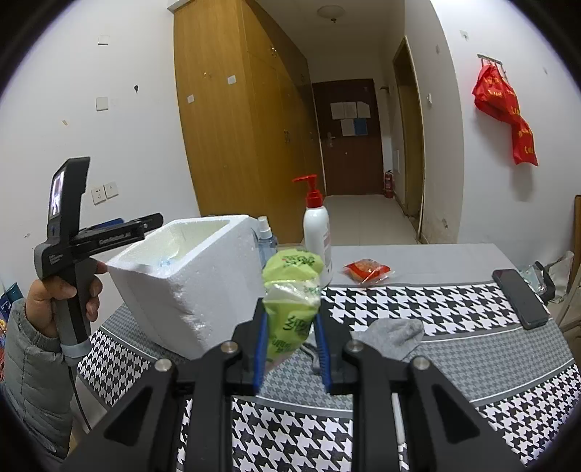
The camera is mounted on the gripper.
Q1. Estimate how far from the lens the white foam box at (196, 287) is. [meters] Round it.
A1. about 0.23 meters

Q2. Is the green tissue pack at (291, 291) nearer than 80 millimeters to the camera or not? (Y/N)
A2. N

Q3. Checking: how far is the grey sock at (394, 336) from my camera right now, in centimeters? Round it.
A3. about 26 centimeters

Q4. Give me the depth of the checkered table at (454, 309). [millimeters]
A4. about 285 millimeters

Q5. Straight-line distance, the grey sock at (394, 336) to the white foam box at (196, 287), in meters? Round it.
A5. about 0.26 meters

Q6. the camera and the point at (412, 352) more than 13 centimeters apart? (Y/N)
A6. Y

